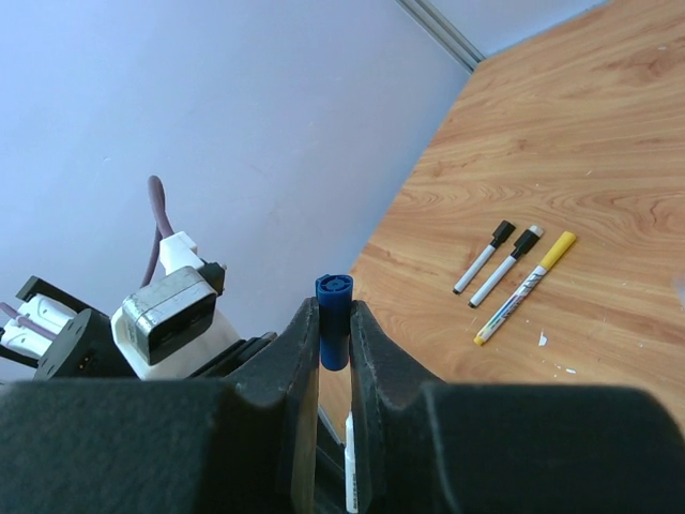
the spot at <386, 291> depth - 65.1 centimeters
camera range to the spot at <637, 373> - 29.1 centimeters
range to the spot at <307, 80> - 80.1 centimeters
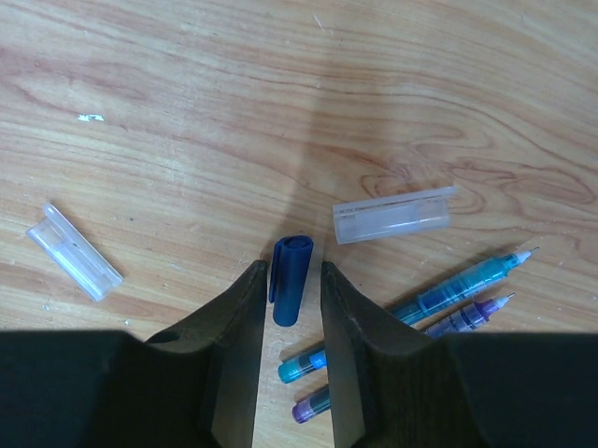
the spot at <255, 282> depth - 11.9 centimeters
camera range to the spot at <140, 310> - 17.0 centimeters
range to the spot at <472, 87> - 11.3 centimeters
